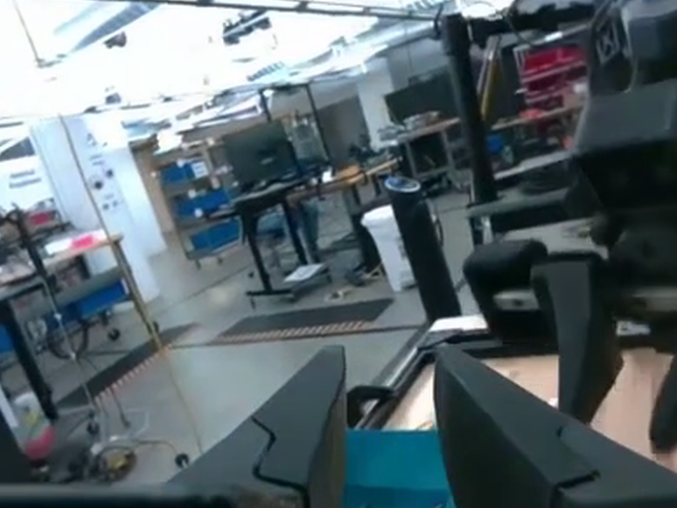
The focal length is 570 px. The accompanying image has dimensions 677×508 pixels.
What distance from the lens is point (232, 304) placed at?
5.194 m

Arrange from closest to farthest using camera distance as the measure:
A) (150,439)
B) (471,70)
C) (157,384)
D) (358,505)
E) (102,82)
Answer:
(358,505), (471,70), (150,439), (157,384), (102,82)

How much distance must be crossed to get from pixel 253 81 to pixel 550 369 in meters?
5.584

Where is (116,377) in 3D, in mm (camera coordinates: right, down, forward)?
(-1620, 904, 4082)

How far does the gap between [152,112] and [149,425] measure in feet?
11.965

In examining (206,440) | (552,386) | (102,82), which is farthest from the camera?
(102,82)

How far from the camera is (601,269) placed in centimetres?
25.9

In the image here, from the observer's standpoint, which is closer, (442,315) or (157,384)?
(442,315)

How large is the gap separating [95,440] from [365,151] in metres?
3.682

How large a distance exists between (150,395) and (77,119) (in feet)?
10.167

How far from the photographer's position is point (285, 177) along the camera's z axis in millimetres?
4741

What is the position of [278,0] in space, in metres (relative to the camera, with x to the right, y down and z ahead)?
(-0.543, -2.282, 5.154)

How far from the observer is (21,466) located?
8.130 feet

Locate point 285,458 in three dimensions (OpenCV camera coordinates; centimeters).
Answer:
(-0.6, 2.3, 6.2)

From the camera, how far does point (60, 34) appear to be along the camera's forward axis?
5080mm

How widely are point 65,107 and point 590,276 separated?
19.896ft

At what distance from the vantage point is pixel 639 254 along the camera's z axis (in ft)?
0.818

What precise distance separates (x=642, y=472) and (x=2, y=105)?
20.396 ft

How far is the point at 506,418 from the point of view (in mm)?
74

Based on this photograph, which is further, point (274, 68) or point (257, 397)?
point (274, 68)

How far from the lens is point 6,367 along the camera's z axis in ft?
12.453

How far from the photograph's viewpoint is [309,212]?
510.4 centimetres

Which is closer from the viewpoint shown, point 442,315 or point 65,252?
point 442,315
